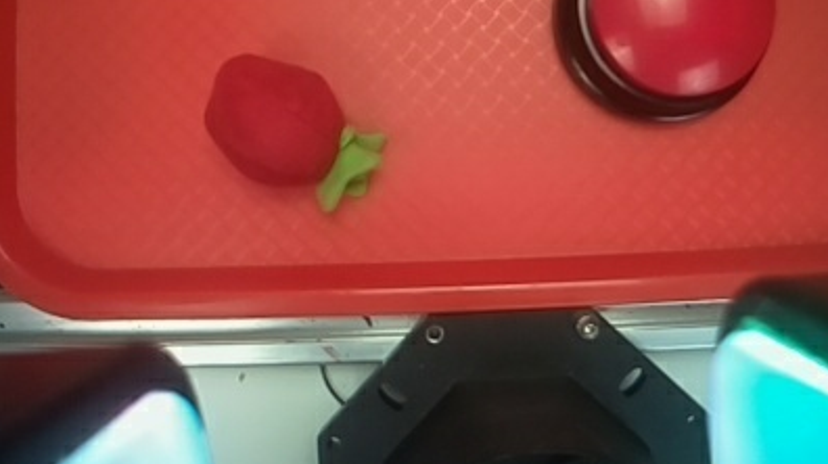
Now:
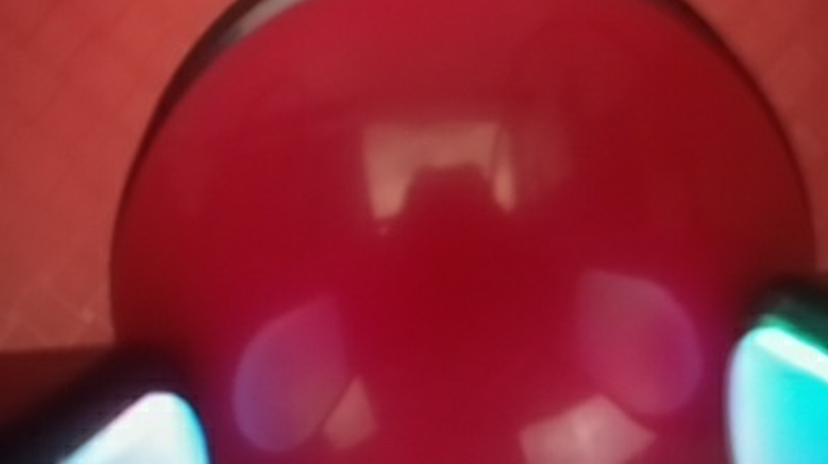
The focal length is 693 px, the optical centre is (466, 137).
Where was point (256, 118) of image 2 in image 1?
out of view
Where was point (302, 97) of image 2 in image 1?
out of view
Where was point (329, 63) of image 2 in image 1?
out of view
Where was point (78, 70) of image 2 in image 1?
out of view
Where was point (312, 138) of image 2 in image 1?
out of view
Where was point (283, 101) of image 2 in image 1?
out of view
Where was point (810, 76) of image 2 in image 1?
out of view
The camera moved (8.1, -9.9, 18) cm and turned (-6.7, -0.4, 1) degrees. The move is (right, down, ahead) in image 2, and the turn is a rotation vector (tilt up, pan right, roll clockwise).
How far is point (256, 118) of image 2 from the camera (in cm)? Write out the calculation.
In image 1: out of view, so can't triangulate
Depth ≈ 6.0 cm
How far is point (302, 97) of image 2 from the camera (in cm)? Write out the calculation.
In image 1: out of view, so can't triangulate
Depth ≈ 6.0 cm
